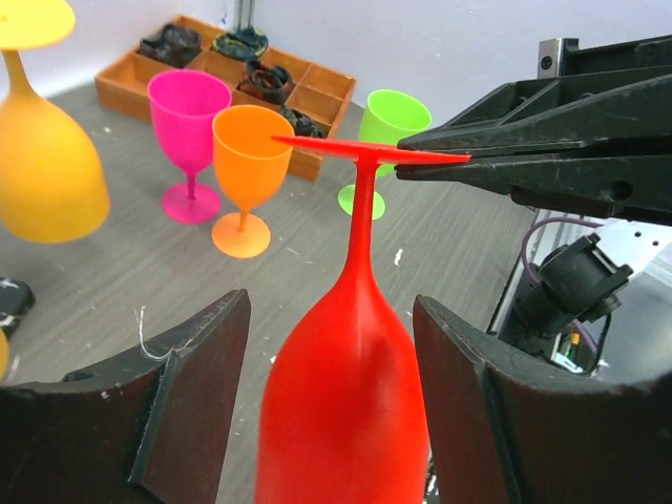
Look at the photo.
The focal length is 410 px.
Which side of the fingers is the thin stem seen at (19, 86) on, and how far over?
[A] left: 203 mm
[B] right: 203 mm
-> A
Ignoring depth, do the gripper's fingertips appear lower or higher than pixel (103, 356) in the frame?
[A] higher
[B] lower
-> A
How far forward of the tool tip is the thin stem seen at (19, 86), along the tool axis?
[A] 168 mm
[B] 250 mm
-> A
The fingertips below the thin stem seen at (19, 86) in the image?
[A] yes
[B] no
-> A
